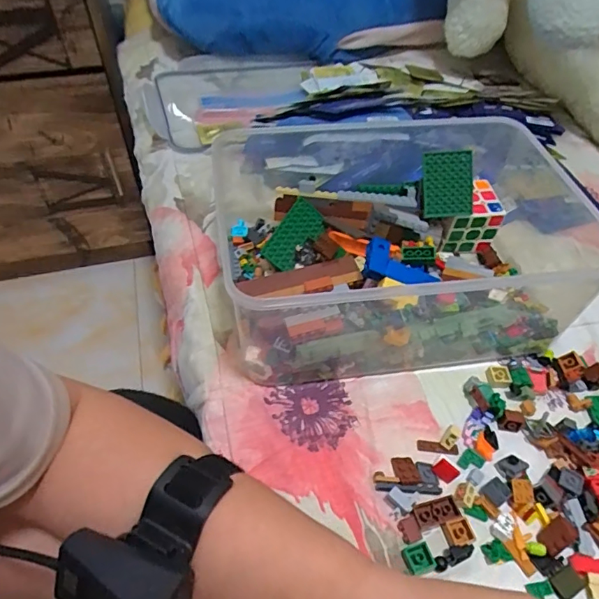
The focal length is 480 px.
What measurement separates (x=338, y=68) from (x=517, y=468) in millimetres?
641

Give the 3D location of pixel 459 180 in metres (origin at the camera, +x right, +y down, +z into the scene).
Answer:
(0.159, -0.118, 0.478)

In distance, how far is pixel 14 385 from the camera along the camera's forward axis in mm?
262

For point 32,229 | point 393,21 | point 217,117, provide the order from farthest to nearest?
point 32,229 → point 393,21 → point 217,117

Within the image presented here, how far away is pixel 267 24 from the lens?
30.67 inches

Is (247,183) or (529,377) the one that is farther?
(247,183)

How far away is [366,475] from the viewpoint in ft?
1.17

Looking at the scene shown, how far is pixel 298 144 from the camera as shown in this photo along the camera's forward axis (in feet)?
1.91

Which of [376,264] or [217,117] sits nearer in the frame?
[376,264]

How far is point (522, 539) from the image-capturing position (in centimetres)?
33.4

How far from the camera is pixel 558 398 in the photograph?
418 millimetres

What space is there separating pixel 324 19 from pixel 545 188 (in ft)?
1.53

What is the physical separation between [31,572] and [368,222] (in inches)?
16.01

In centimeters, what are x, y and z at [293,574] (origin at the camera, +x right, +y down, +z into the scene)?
(-0.3, 13.7, 24.3)

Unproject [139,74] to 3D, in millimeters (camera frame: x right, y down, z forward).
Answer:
(-271, -381, 818)

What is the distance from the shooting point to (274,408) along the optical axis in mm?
398

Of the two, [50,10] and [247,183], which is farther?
[50,10]

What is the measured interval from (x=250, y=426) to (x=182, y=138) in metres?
0.46

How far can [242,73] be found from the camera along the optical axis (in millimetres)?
812

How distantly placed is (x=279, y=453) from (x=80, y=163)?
2.667 ft

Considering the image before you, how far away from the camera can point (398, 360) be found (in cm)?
41.4

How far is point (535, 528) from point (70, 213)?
1.00 metres

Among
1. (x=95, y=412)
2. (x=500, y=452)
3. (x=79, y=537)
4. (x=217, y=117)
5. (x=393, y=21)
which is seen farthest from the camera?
(x=393, y=21)
